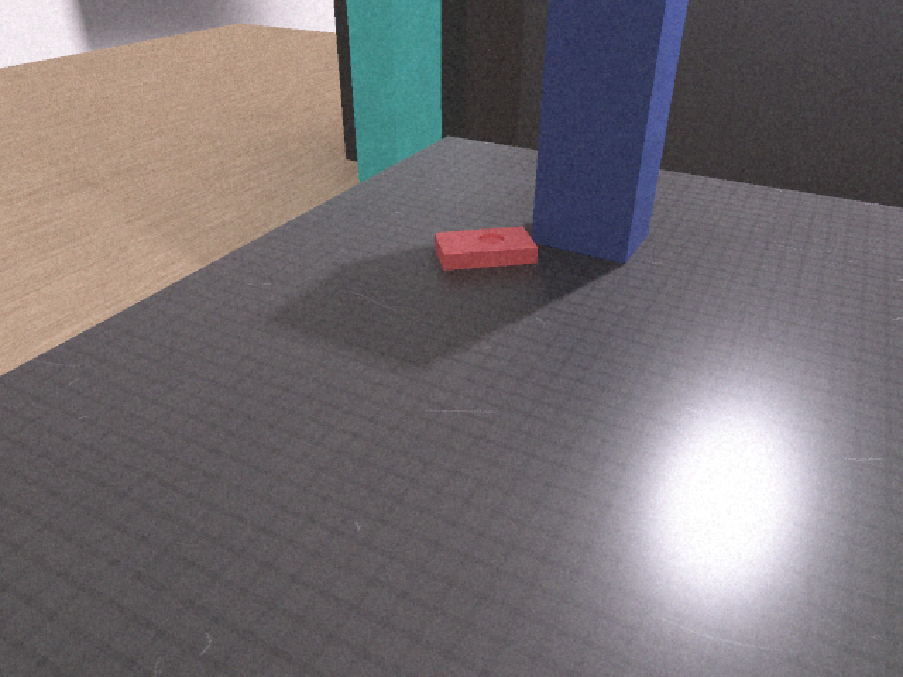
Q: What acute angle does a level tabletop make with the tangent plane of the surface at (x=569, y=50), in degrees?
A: 90°
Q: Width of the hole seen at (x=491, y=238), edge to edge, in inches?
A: 0.8in
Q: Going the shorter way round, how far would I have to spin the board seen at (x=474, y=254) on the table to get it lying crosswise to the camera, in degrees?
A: 11°
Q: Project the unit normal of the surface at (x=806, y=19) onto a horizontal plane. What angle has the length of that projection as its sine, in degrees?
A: 90°
